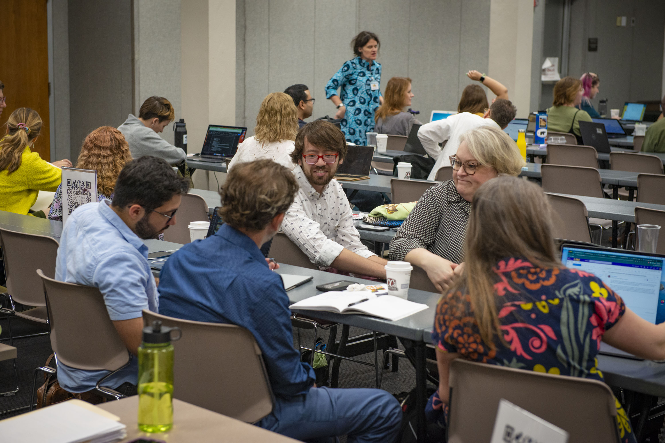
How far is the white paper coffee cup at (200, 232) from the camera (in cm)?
287.5
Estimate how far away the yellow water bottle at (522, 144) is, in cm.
553.1
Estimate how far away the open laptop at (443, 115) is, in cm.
734.8
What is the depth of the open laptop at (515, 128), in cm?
732.4
